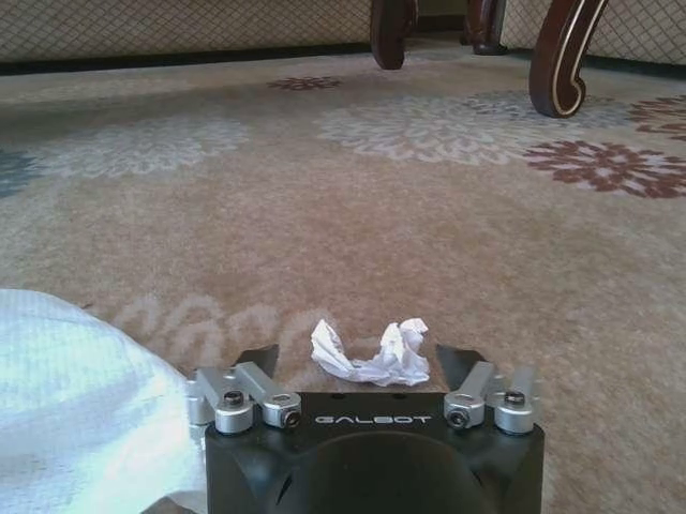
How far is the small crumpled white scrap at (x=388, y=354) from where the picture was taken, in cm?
23.8 centimetres.

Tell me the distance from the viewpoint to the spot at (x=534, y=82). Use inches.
29.6 inches.

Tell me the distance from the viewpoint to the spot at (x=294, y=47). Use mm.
1651 millimetres.

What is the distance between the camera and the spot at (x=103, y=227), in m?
0.419 metres.

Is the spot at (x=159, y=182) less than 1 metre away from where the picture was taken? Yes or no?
Yes.

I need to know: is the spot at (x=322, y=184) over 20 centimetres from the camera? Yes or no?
Yes.

